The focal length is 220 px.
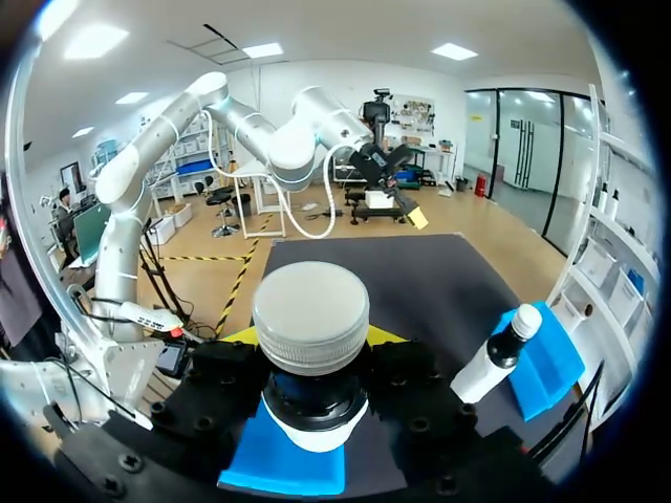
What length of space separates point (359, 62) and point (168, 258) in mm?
4541

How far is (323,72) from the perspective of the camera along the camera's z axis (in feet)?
10.774

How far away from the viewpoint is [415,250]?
646 millimetres

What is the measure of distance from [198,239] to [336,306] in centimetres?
267.9

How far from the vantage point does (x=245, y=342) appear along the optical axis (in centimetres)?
9.9

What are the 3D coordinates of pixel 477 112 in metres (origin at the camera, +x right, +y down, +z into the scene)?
(3.328, -2.866, 3.270)

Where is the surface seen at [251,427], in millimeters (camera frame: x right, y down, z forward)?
(-105, 265, 228)

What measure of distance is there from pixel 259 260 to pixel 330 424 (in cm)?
194.7

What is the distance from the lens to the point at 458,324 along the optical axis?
1.287 feet

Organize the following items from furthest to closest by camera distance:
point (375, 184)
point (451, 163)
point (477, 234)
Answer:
point (451, 163)
point (477, 234)
point (375, 184)

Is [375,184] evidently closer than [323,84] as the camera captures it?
Yes

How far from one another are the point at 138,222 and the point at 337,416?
1.923ft

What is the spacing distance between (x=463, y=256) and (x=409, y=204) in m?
0.412

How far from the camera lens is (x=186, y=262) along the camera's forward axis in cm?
192.5

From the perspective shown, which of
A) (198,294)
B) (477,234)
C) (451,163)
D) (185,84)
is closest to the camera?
(198,294)

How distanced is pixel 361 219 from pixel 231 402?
8.935 ft

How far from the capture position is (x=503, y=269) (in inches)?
66.90

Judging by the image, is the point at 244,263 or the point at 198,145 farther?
the point at 198,145

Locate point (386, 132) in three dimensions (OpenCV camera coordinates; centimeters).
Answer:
(126.3, -226.3, 392.3)

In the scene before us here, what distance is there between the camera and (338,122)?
0.390 m

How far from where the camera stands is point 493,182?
3.363 metres

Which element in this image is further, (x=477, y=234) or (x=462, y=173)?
(x=462, y=173)

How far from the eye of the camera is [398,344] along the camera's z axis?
93 millimetres
